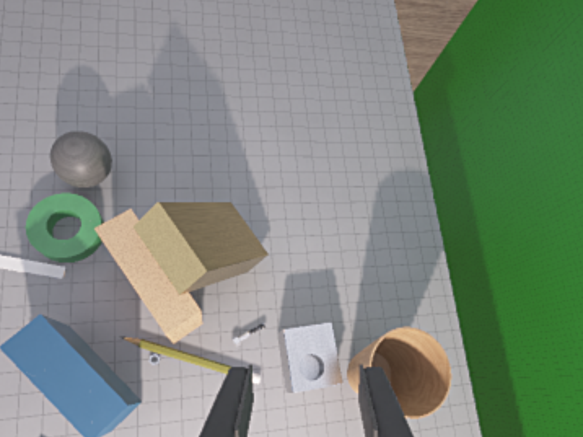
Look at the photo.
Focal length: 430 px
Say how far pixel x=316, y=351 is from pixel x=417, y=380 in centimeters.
10.2 centimeters.
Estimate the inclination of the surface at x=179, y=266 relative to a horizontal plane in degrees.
39°.
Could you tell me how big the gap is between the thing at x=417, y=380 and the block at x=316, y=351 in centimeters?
1.2 centimeters.
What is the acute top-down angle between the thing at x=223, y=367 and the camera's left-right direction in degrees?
17°.
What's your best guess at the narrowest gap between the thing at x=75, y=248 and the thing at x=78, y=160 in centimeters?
0.8 centimeters.
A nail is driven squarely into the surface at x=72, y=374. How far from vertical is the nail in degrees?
0°.
